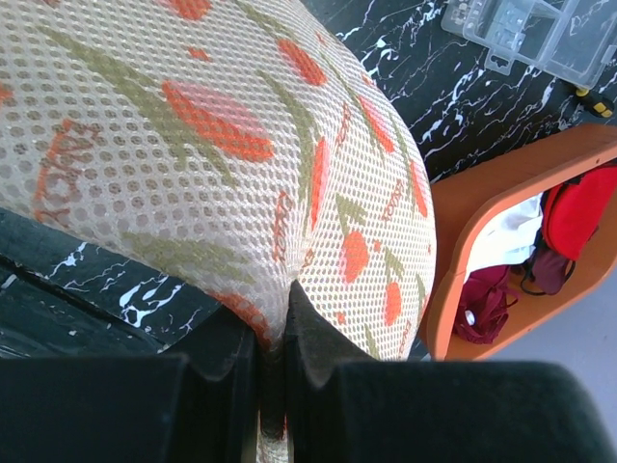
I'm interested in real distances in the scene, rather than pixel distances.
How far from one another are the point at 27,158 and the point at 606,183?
687 millimetres

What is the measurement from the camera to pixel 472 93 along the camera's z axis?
469 mm

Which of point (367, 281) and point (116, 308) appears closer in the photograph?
point (367, 281)

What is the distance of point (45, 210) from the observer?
0.269 ft

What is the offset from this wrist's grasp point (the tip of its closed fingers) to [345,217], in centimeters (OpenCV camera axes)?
(2.8, -2.5, 1.6)

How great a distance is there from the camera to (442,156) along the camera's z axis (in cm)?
49.8

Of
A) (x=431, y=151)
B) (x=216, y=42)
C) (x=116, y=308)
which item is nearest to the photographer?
(x=216, y=42)

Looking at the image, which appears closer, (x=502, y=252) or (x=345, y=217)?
(x=345, y=217)

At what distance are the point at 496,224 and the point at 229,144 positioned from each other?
0.504m

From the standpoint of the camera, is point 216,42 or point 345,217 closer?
point 216,42

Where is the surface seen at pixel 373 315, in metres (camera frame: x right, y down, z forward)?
(0.029, 0.039, 0.193)

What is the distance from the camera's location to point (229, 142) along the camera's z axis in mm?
104

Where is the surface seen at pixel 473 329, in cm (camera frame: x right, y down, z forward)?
(21.7, 12.9, 56.3)

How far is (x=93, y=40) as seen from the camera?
0.325 ft

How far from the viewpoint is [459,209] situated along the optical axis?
44.1 cm

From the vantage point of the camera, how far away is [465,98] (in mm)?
468

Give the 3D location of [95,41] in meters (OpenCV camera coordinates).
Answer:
(-0.052, -0.047, 0.099)

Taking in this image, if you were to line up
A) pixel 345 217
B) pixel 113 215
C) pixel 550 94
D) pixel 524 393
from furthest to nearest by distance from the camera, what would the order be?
pixel 550 94 > pixel 345 217 > pixel 113 215 > pixel 524 393

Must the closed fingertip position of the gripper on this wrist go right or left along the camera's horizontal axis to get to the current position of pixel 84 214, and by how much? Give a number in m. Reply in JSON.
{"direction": "left", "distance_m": 0.034}

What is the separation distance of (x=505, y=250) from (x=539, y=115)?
17.9 centimetres

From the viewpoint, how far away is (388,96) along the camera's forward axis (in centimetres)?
41.0

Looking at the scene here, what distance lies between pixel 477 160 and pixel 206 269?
508 millimetres

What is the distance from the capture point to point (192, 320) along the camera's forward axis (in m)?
0.420

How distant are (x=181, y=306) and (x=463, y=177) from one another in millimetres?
346

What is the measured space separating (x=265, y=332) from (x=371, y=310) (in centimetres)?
10.0

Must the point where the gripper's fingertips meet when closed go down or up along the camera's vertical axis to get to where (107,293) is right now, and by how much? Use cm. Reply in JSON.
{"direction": "down", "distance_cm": 3.5}

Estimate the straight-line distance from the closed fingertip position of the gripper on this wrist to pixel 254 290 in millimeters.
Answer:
50
